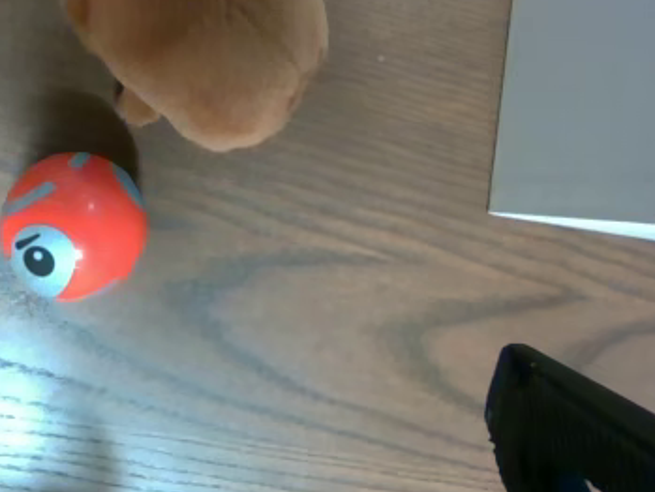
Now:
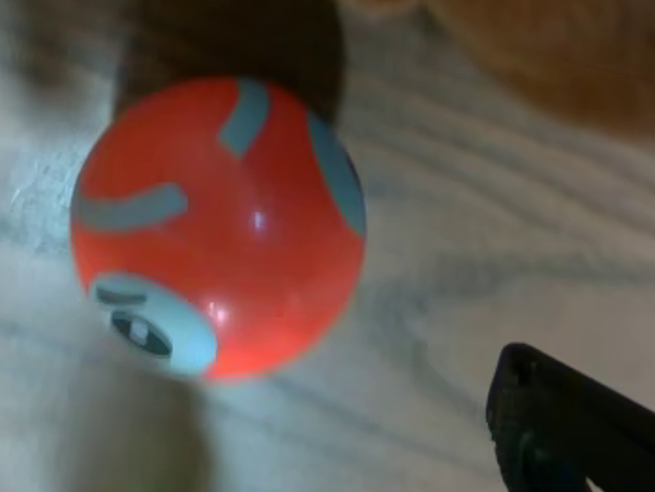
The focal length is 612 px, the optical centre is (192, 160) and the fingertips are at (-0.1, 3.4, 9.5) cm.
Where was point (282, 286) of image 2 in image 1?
[106, 236]
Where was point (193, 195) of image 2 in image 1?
[59, 186]
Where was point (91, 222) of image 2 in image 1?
[11, 212]
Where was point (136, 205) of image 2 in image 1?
[32, 195]
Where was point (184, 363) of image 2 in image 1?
[61, 274]
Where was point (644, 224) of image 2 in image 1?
[313, 227]
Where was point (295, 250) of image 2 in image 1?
[110, 218]
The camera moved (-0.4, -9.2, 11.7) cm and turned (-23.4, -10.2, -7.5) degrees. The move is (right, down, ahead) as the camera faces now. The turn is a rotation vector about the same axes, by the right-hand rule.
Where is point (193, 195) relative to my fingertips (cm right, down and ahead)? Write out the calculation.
Same point in image 1: (59, 186)
Lens distortion: small
With the camera's turn undone = (59, 186) rotated by (23.4, 10.2, 7.5) degrees = (180, -84)
Shift in y = -84 - 195 = -279 px
Pixels from centre = -84 - 160 = -244 px
Depth = (focal length * move down - pixels from centre * move ahead) / shift = (612 * (-9.2) - (-244) * 11.7) / (-279) = (-5630.4 - (-2854.8)) / (-279) = -2775.6 / (-279) = 9.9 cm
Right of the camera = (x - centre x) * depth / focal length = (193 - 192) * 9.9 / 612 = 0.0 cm
Down from the camera = (y - centre y) * depth / focal length = (195 - 160) * 9.9 / 612 = 0.6 cm
Offset = (right, down, depth) - fingertips = (0.0, 0.6, 9.9) - (-0.1, 3.4, 9.5) = (0.1, -2.8, 0.4) cm
Between the fingers? no
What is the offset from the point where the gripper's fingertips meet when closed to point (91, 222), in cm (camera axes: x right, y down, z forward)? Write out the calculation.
Same point in image 1: (11, 212)
Lens distortion: small
With the camera's turn undone = (11, 212) rotated by (23.4, 10.2, 7.5) degrees = (131, -60)
Shift in y = -60 - 222 = -282 px
Pixels from centre = -60 - 160 = -220 px
Depth = (focal length * move down - pixels from centre * move ahead) / shift = (612 * (-9.2) - (-220) * 11.7) / (-282) = (-5630.4 - (-2574)) / (-282) = -3056.4 / (-282) = 10.8 cm
Right of the camera = (x - centre x) * depth / focal length = (91 - 192) * 10.8 / 612 = -1.8 cm
Down from the camera = (y - centre y) * depth / focal length = (222 - 160) * 10.8 / 612 = 1.1 cm
Offset = (right, down, depth) - fingertips = (-1.8, 1.1, 10.8) - (-0.1, 3.4, 9.5) = (-1.7, -2.3, 1.3) cm
Between the fingers? no
